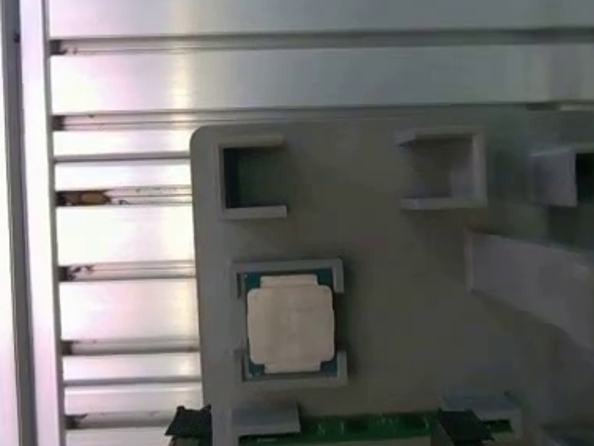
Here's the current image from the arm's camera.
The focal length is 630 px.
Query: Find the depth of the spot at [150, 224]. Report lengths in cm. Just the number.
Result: 32.8
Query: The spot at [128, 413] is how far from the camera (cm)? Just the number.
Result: 33.7
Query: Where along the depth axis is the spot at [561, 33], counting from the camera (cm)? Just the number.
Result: 33.2
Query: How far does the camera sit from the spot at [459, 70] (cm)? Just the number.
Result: 32.9
